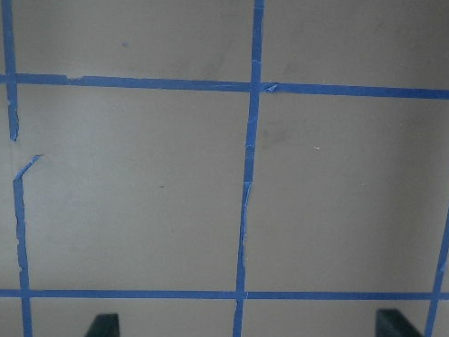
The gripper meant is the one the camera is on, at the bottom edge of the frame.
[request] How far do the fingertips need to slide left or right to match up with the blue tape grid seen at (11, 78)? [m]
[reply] left 0.214 m
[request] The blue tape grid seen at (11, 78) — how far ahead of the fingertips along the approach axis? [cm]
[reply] 26.5 cm
